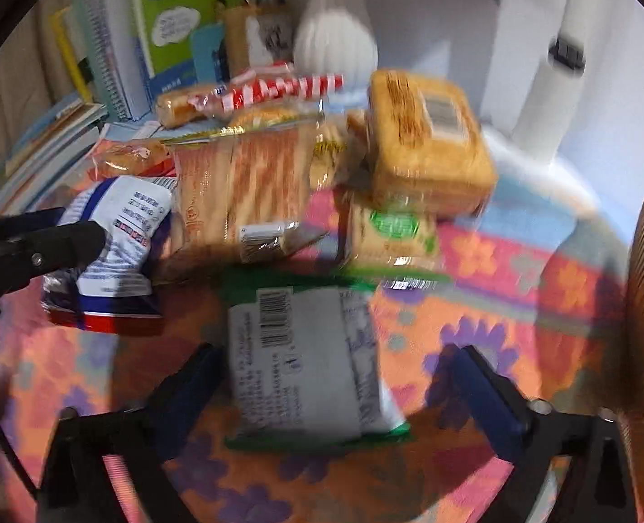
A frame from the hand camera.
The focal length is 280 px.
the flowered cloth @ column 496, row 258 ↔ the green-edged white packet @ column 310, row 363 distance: 11.4 cm
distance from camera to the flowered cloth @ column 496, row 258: 13.1 cm
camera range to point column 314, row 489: 7.4 cm
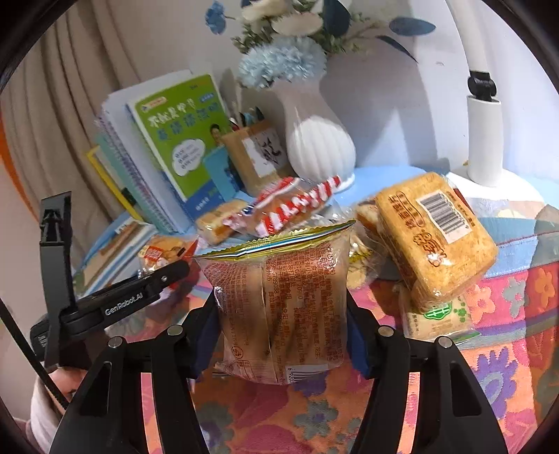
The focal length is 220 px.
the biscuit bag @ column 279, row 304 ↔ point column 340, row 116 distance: 29.8 cm
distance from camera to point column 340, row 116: 27.9 cm
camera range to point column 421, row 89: 18.3 cm
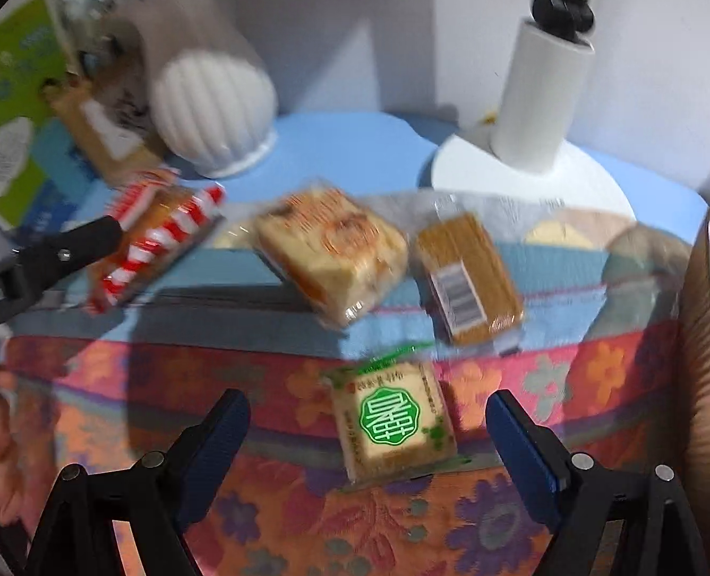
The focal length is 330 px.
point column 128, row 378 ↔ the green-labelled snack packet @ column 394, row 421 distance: 15.3 cm
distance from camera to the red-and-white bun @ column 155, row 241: 14.1 cm
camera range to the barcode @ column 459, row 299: 13.9 cm
